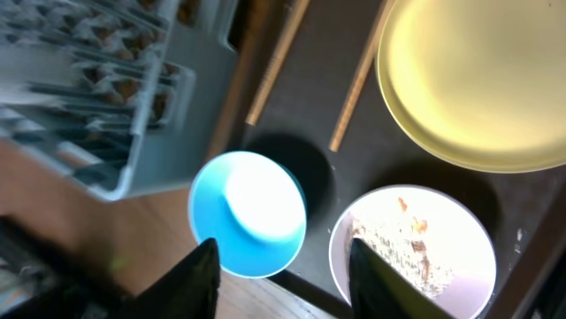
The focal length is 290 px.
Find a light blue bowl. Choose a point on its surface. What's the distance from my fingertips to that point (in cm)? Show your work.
Where the fingertips would meet: at (279, 263), depth ≈ 9.5 cm
Light blue bowl: at (258, 251), depth ≈ 30.1 cm
Ahead = object depth − fingertip depth = 30.1 − 9.5 = 20.6 cm
Right of the fingertips ≈ -2.3 cm
Down from the fingertips ≈ 6.2 cm
Total distance = √(ahead² + right² + down²) = √(20.6² + (-2.3)² + 6.2²) = 21.6 cm
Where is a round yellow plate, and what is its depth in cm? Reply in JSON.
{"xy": [470, 58], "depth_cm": 23.7}
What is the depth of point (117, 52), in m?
0.347
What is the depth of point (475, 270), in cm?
22.7
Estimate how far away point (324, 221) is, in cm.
29.1
